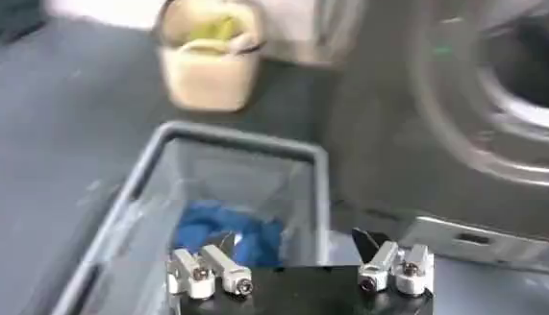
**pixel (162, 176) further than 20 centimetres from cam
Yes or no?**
Yes

